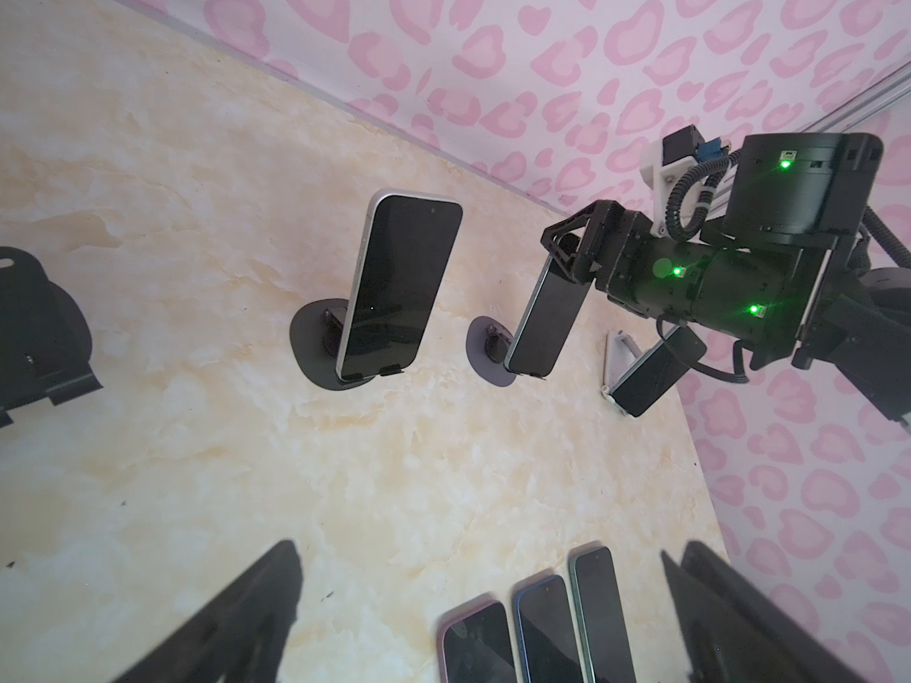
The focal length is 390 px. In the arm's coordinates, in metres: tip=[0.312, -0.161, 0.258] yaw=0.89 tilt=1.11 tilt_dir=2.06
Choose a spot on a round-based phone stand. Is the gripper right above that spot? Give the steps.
Round-based phone stand: pixel (487, 350)
Where the gripper would land: (254, 571)
Error right in the image ~ 0.196 m
Error up in the image ~ 0.218 m
Image right, in the arm's axes = (cos(yaw), sin(yaw)) = (cos(0.89), sin(0.89)) = (0.629, 0.777)
Image up, in the arm's axes = (-sin(yaw), cos(yaw)) = (-0.777, 0.629)
Move = error right * image right + error up * image up = 0.196 * (0.629, 0.777) + 0.218 * (-0.777, 0.629) = (-0.046, 0.289) m
Target = tip + move = (0.312, -0.161) + (-0.046, 0.289) = (0.266, 0.128) m
Length of the move = sqrt((-0.046)**2 + 0.289**2) = 0.293 m
Lined up (within 0.02 m)? 0.293 >= 0.02, so no
